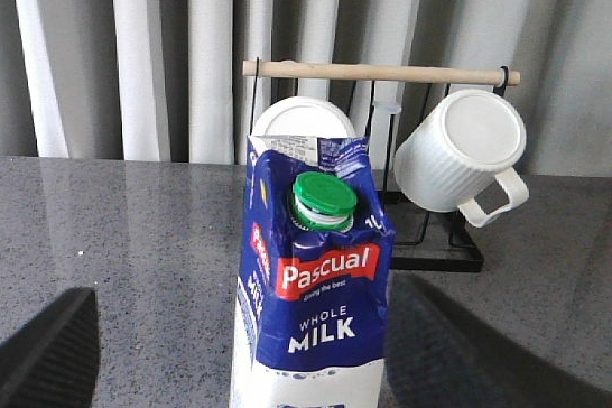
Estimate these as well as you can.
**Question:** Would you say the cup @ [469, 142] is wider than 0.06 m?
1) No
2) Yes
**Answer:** 2

